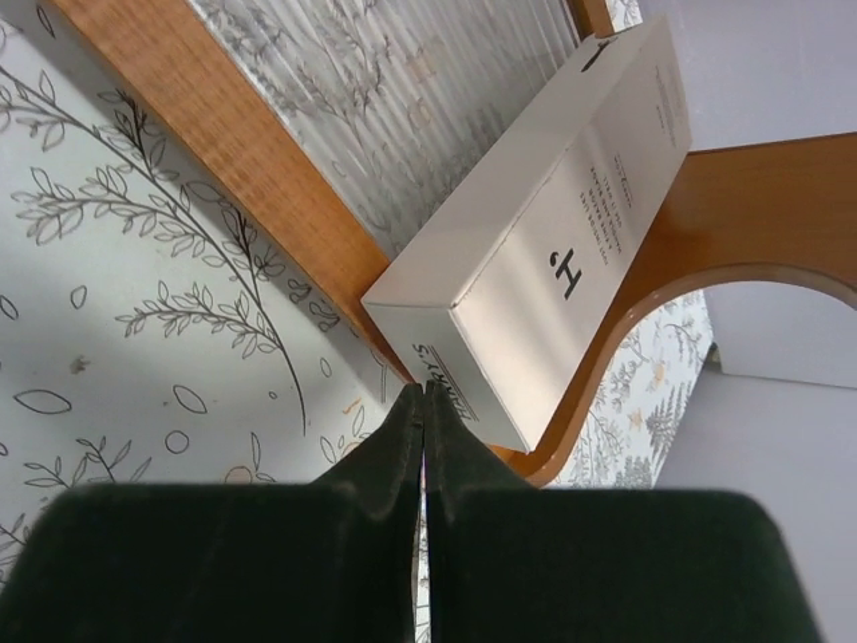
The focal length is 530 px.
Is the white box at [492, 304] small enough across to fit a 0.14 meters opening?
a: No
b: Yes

b

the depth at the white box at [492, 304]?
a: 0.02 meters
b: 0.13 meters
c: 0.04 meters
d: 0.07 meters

b

